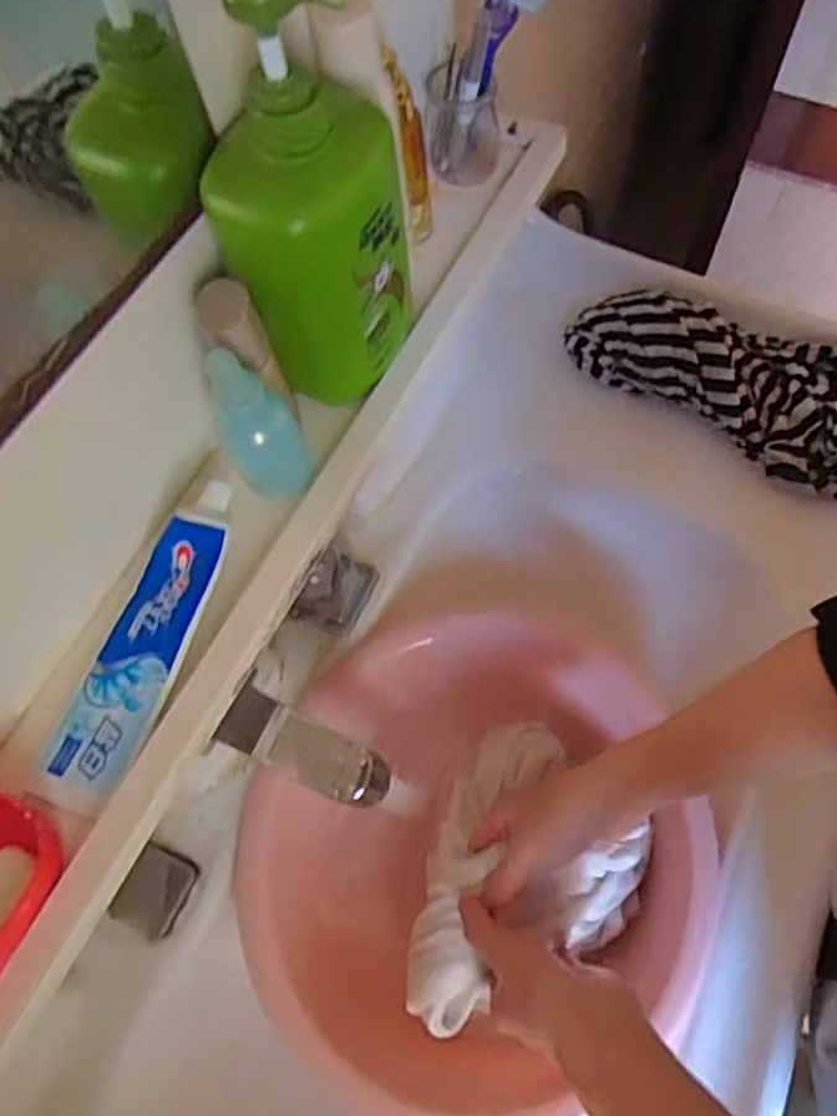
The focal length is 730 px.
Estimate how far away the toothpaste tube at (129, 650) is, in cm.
40.6
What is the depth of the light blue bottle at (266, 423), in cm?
40.6
